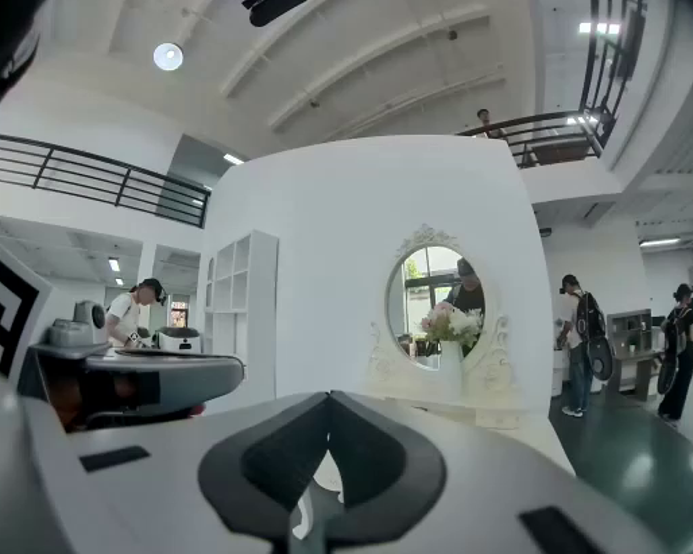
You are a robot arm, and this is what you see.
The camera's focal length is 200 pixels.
**Question:** Could you work out the distance between the spot at pixel (254, 159) and the spot at pixel (455, 361), in m?
**Answer:** It comes to 2.97 m.

**Question:** What is the depth value of the spot at pixel (455, 361), in m?
**Answer:** Approximately 0.69 m.

**Question:** In this image, is the spot at pixel (356, 171) over 0.63 m away from the camera?
**Answer:** Yep

**Question:** Would you say the spot at pixel (216, 260) is behind the spot at pixel (254, 159), depth-wise, from the camera's view?
**Answer:** Nope

**Question:** From the camera, how far is the spot at pixel (362, 303), in m?
**Answer:** Somewhere near 1.07 m.

**Question:** Report the depth value at the spot at pixel (480, 189). In m, please.
**Answer:** 0.82 m or so.

**Question:** Please tell me the depth of the spot at pixel (324, 120) as seen from the camera. In m, please.
**Answer:** 4.28 m from the camera.

